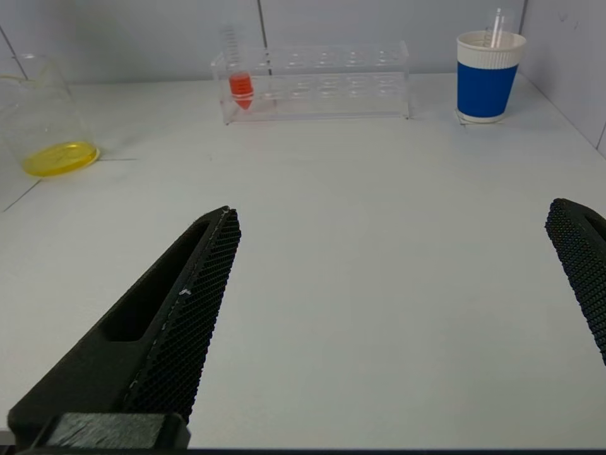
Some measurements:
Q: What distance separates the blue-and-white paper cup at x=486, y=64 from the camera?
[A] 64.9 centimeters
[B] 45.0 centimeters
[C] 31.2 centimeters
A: [B]
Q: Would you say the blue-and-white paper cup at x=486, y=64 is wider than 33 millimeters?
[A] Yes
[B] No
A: [A]
